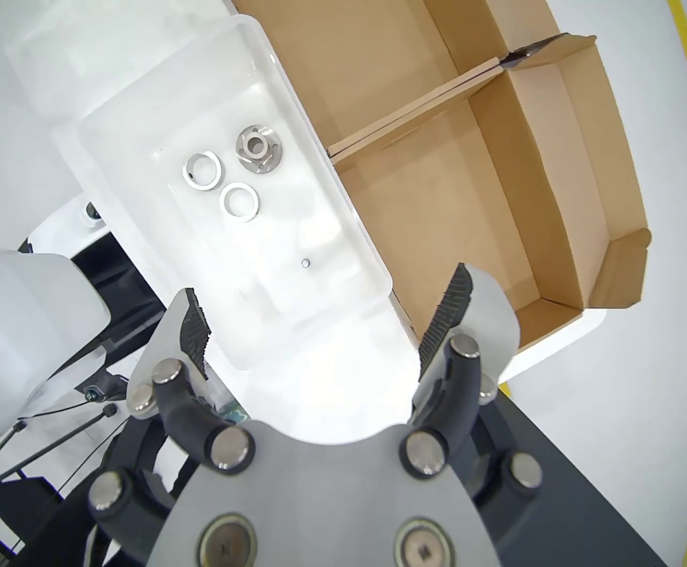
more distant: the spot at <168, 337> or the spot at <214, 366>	The spot at <214, 366>.
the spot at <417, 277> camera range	36.1 cm.
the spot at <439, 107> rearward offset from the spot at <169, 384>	19.8 cm.
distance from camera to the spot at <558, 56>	30.3 cm.
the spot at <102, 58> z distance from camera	29.4 cm.
